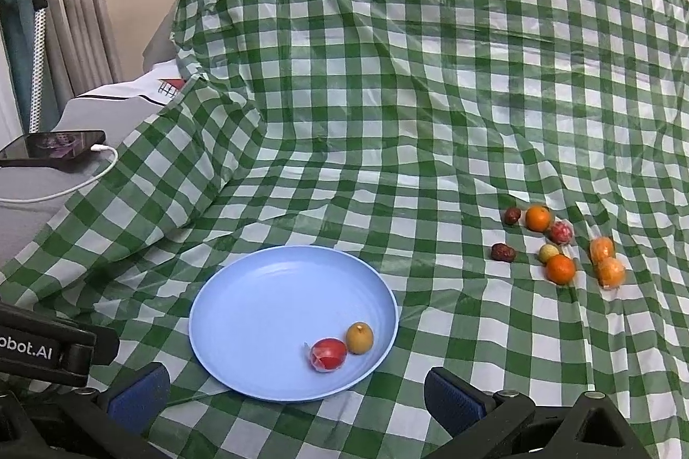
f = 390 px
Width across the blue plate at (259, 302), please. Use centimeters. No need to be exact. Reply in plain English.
For the blue plate at (259, 302), the width is 20 centimetres.
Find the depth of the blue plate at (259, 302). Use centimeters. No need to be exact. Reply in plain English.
Along the camera's viewing axis, the blue plate at (259, 302) is 41 centimetres out.
